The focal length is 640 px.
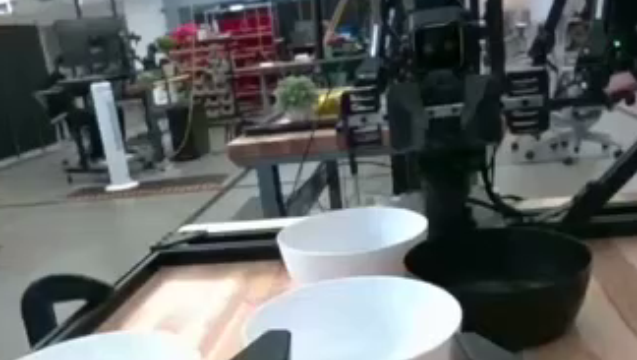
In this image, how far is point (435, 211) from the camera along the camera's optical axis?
0.747 m

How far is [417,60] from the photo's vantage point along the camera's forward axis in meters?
0.610

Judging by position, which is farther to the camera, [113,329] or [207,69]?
[207,69]

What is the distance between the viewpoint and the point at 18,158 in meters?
5.801

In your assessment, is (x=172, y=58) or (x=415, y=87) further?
(x=172, y=58)

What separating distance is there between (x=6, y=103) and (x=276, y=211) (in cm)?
455.0

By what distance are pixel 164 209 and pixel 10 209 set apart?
1.447 meters

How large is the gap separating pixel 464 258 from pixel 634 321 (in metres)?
0.164

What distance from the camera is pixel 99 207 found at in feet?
16.041

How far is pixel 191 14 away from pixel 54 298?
5171 mm

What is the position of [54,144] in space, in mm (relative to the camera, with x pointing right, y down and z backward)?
(-2504, -324, -6103)

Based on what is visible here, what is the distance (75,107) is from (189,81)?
1023 mm

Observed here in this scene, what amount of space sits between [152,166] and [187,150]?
1.343 ft

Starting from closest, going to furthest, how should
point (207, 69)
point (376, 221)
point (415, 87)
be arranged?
point (415, 87)
point (376, 221)
point (207, 69)

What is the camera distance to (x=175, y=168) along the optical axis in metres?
5.597

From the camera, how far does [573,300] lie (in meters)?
0.494

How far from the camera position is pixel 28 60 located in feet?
19.008

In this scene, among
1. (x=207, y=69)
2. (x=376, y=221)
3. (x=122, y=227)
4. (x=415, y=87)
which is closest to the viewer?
(x=415, y=87)

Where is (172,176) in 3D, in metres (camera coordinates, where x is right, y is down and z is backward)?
(-1.217, -0.023, -5.339)

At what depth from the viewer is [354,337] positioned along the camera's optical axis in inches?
20.69

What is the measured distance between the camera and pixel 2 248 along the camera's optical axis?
4.194m

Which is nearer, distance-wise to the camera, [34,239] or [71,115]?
[34,239]

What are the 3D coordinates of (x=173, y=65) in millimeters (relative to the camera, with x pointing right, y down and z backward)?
(-1178, -915, -5329)
